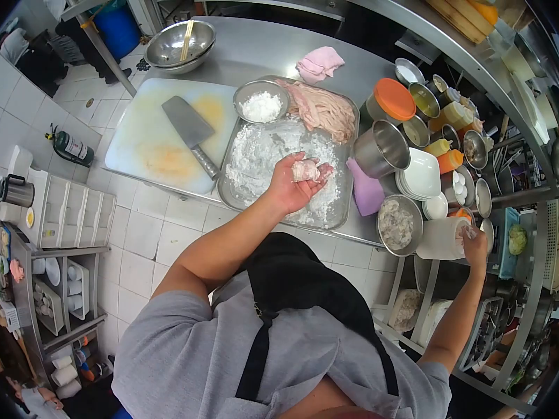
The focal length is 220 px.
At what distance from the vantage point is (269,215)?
396mm

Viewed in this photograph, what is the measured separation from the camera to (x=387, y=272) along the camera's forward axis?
1.46m

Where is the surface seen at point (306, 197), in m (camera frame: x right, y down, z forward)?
(0.054, -0.024, 0.433)

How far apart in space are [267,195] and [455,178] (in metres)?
0.70

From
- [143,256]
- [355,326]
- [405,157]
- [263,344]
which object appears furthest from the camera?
[143,256]

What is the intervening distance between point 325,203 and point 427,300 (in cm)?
92.4

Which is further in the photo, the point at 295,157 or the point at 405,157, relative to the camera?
the point at 405,157

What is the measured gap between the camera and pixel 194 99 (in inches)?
21.72

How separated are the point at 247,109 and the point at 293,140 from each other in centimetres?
16.4

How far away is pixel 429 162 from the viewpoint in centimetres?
54.5

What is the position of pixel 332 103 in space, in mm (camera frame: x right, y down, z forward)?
(166, -329, 594)

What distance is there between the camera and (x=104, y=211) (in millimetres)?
1226

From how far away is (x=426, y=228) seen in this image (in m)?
0.53

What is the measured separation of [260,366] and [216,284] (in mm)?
222

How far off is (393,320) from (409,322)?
0.971ft

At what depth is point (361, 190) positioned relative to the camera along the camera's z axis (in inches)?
23.06

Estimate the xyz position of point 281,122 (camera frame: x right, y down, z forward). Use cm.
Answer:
(0.8, -25.7, 60.0)

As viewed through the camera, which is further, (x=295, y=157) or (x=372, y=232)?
(x=372, y=232)

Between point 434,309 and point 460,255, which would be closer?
point 460,255

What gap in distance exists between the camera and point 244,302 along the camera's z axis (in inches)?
10.28

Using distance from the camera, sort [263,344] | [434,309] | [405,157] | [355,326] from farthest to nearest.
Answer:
[434,309] → [405,157] → [355,326] → [263,344]

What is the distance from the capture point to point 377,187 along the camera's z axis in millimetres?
591

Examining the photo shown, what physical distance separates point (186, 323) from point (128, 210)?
1.54 meters
